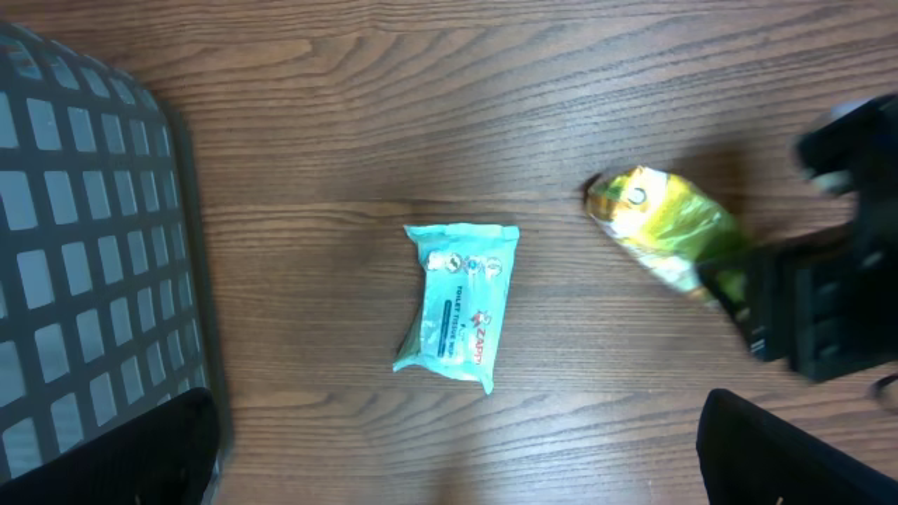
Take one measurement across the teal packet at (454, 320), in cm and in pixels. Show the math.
True size ≈ 12.4 cm
Edge pixels: (449, 377), (463, 223)
Apparent size = sqrt((463 - 449)^2 + (377 - 223)^2) = 155 px
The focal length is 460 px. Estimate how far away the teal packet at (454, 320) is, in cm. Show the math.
Distance from the camera = focal length * true size / apparent size = 460 * 12.4 / 155 = 36.8 cm
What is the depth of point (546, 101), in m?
0.335
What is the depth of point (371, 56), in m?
0.340
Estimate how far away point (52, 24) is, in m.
0.358
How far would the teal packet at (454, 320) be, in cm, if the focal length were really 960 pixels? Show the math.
Distance from the camera = focal length * true size / apparent size = 960 * 12.4 / 155 = 76.8 cm
